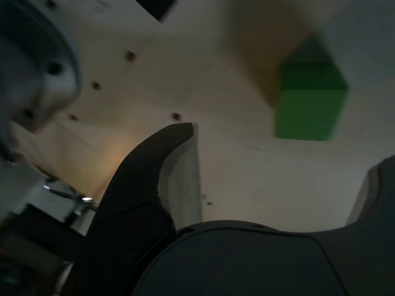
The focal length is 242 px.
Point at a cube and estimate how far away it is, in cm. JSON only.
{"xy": [310, 101], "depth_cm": 15.2}
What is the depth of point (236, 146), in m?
0.24
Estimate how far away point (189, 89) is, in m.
0.21
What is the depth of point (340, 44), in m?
0.16
